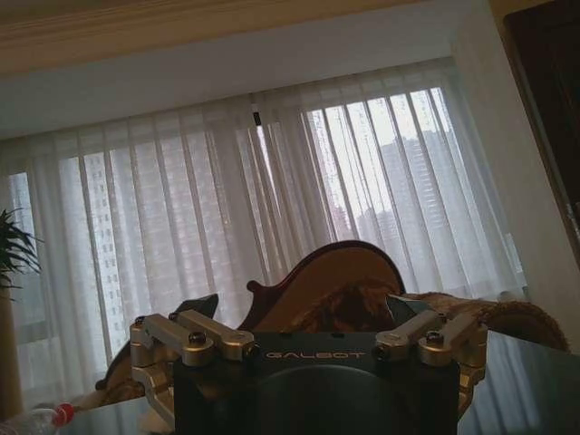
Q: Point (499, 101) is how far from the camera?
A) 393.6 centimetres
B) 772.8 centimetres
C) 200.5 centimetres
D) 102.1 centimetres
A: C) 200.5 centimetres
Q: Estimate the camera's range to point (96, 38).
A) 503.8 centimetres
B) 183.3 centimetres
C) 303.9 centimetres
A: B) 183.3 centimetres
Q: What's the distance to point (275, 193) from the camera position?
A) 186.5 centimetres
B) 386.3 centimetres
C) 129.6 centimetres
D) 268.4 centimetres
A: D) 268.4 centimetres
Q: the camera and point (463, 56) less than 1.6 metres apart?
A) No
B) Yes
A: A) No
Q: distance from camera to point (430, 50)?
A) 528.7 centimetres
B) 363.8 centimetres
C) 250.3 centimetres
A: C) 250.3 centimetres
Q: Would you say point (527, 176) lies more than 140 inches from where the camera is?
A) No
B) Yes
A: A) No
